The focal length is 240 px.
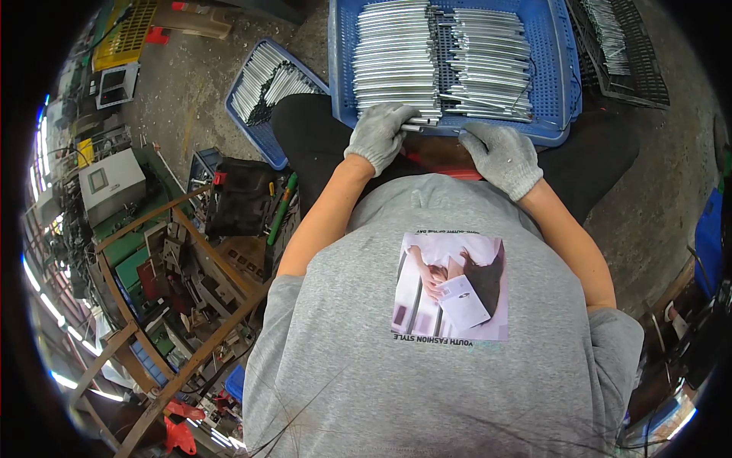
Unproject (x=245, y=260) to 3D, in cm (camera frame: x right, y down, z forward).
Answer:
(-59.8, 14.0, 89.5)

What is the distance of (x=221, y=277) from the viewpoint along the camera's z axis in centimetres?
64.8

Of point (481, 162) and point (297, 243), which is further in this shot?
point (297, 243)

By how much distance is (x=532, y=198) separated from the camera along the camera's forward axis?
24.0cm

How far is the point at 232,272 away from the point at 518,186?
0.804 m

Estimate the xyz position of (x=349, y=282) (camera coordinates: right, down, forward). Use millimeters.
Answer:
(-29, 47, 199)

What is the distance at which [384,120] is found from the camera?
31.0 cm

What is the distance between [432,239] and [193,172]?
1317mm

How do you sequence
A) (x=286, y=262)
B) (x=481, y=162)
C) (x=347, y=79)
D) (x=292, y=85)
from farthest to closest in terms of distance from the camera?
(x=292, y=85)
(x=347, y=79)
(x=286, y=262)
(x=481, y=162)

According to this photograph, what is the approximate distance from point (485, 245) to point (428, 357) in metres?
0.108

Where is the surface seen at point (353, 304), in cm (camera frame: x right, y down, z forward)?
(-2.4, 6.4, 18.9)

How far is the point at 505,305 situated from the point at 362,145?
27.0cm

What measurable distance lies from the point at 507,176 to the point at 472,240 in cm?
10.8

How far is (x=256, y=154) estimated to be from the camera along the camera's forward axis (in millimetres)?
930

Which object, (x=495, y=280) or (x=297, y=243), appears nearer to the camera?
(x=495, y=280)

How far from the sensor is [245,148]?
920mm

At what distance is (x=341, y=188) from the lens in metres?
0.324

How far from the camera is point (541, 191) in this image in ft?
0.775

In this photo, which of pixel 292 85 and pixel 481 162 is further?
pixel 292 85

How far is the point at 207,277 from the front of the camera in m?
0.613

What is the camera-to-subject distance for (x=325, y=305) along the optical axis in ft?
0.630

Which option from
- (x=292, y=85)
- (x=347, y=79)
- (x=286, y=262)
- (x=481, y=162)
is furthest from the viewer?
(x=292, y=85)

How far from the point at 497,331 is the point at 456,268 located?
6.3 centimetres
